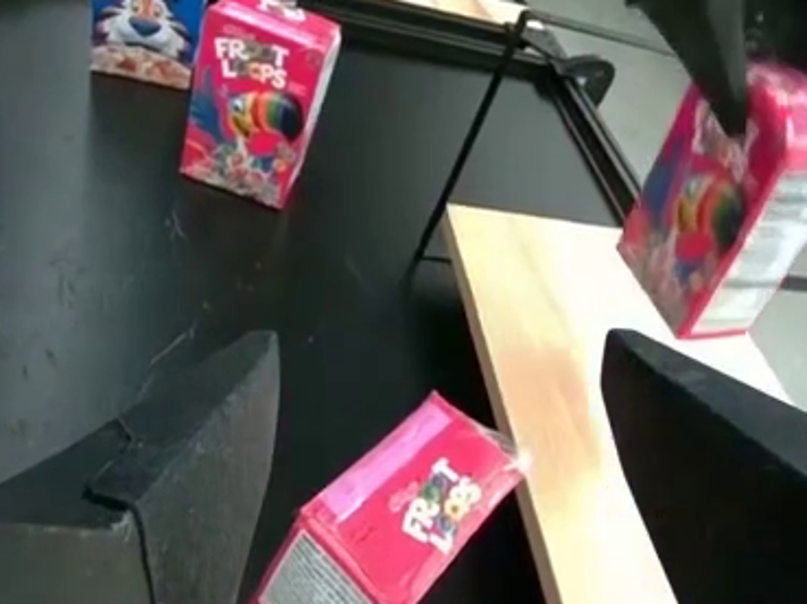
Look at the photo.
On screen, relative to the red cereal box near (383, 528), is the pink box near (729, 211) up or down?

Up

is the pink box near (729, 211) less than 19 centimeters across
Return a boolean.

True

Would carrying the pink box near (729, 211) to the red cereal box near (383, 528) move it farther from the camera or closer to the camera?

Closer

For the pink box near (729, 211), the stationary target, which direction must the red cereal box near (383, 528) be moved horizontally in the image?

Right

